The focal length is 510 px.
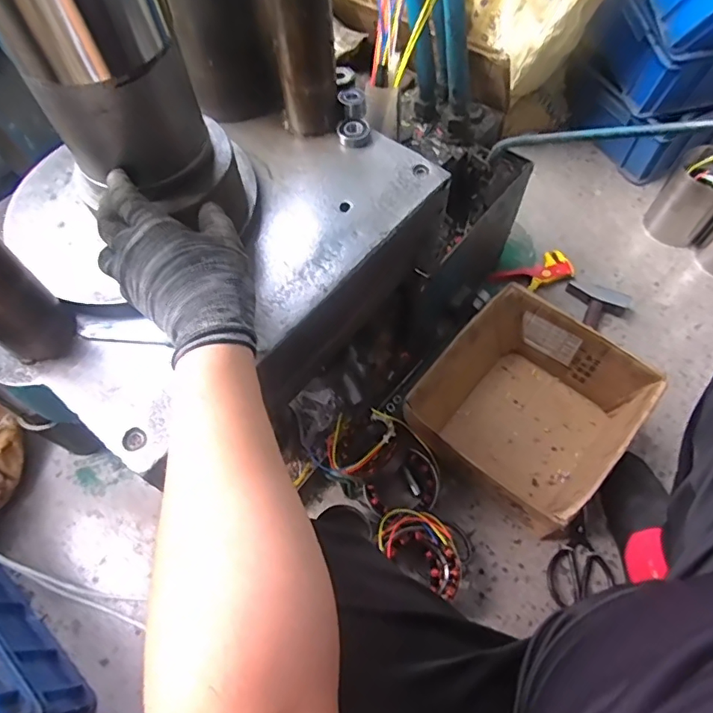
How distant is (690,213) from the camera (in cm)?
104.1

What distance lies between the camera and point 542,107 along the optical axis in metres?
1.213

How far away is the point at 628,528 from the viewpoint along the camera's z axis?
77.3cm

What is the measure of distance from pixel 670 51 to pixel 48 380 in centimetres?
114.9

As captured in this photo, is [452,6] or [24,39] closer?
[24,39]

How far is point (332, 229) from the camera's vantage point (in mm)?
554

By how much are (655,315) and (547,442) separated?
1.259 ft

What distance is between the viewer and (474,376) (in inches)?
35.31

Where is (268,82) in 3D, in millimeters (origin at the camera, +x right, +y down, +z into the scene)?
(-109, -339, 627)

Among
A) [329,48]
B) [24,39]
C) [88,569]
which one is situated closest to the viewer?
[24,39]

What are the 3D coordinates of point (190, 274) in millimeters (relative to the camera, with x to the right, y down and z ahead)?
(-122, -60, 374)

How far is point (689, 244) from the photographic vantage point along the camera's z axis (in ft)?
3.617

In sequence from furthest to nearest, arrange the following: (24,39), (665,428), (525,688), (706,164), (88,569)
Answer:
(706,164) → (665,428) → (88,569) → (525,688) → (24,39)

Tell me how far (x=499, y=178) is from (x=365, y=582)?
2.291ft

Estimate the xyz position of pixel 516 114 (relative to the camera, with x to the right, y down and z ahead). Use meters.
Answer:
(0.390, -0.591, 1.239)

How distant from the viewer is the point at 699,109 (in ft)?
3.671

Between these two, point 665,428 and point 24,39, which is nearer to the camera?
point 24,39

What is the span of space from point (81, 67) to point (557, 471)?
833 millimetres

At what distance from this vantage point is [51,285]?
506 millimetres

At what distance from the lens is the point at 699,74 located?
1.012 m

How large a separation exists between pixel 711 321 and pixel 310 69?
3.045 feet

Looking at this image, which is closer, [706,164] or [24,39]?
[24,39]

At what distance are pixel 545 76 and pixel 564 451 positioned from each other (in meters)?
0.749
